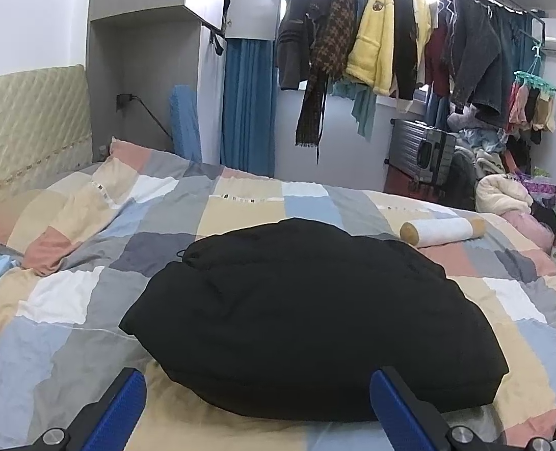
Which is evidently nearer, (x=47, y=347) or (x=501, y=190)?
(x=47, y=347)

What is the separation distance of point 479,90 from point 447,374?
177.9 cm

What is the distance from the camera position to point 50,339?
1.288ft

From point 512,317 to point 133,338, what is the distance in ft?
2.696

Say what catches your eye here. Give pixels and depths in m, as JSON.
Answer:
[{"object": "patchwork bed cover", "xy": [70, 336], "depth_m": 0.409}, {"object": "large black puffy garment", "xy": [310, 320], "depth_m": 0.331}]

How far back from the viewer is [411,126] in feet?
6.954

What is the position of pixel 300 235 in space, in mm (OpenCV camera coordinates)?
(36, 15, 492)

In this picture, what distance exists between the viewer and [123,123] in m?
1.588

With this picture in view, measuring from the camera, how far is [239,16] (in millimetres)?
1932

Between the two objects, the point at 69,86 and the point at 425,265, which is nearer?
the point at 425,265

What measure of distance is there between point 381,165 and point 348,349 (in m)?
2.543

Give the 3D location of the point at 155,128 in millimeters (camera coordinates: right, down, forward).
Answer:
(-673, -573, 1618)

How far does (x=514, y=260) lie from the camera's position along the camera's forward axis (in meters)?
0.839

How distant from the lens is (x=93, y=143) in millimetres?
1282

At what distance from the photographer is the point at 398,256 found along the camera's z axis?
0.493 metres

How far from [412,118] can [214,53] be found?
5.375 feet

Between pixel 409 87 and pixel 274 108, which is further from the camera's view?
pixel 274 108

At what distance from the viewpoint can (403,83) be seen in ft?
4.385
